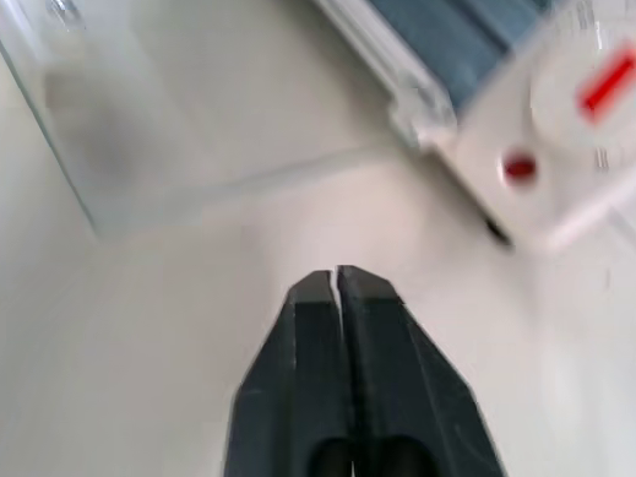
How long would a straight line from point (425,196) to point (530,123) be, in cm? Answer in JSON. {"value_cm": 5.9}
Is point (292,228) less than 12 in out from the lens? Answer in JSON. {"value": true}
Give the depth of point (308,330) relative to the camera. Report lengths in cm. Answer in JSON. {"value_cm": 7.1}
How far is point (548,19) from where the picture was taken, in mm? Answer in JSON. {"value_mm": 175}
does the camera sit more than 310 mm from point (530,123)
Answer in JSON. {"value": false}
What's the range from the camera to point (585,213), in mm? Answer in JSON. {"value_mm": 178}
